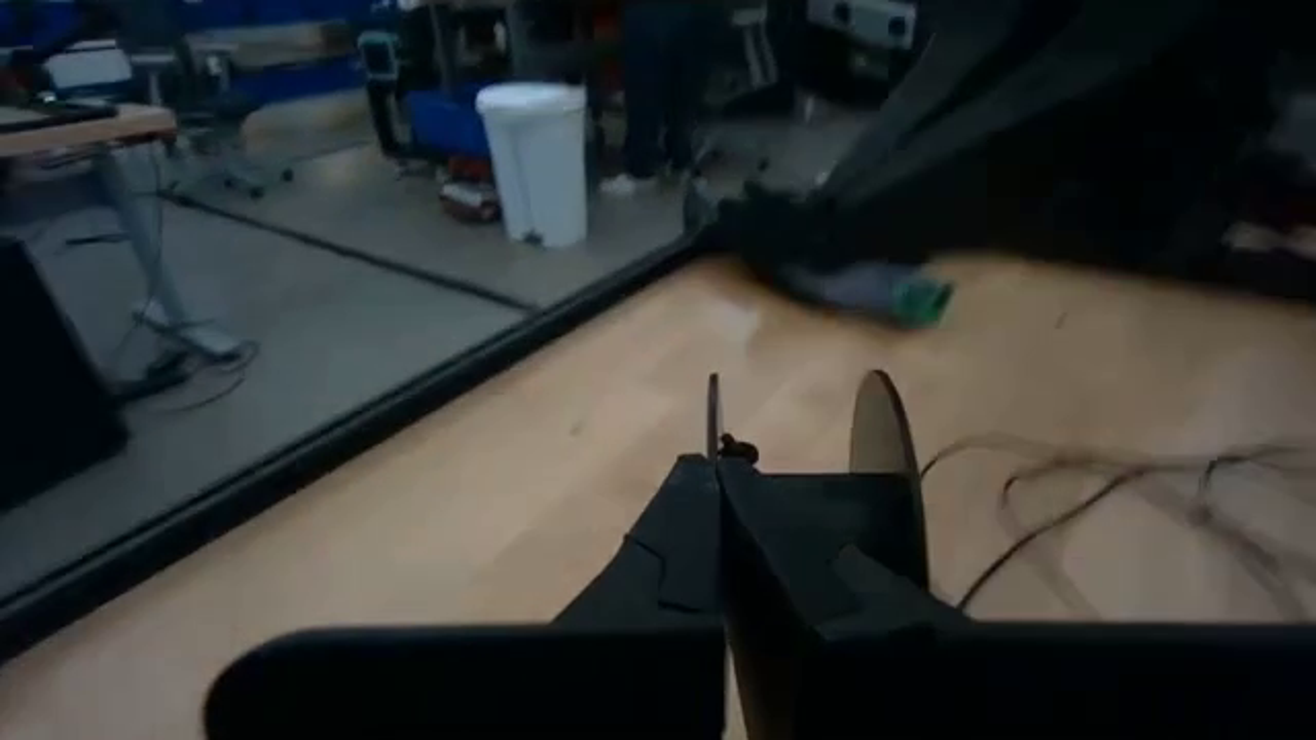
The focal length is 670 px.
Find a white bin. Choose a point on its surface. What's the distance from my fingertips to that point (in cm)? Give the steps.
Where the fingertips would meet: at (724, 492), depth ≈ 11.0 cm
White bin: at (531, 112), depth ≈ 246.2 cm
Ahead = object depth - fingertip depth = 246.2 - 11.0 = 235.2 cm
Right of the fingertips ≈ -49.4 cm
Down from the fingertips ≈ -99.7 cm
Straight-line distance = √(ahead² + right² + down²) = √(235.2² + (-49.4)² + (-99.7)²) = 260.2 cm
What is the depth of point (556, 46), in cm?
324.0
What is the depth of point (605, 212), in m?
3.15
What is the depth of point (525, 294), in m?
2.39
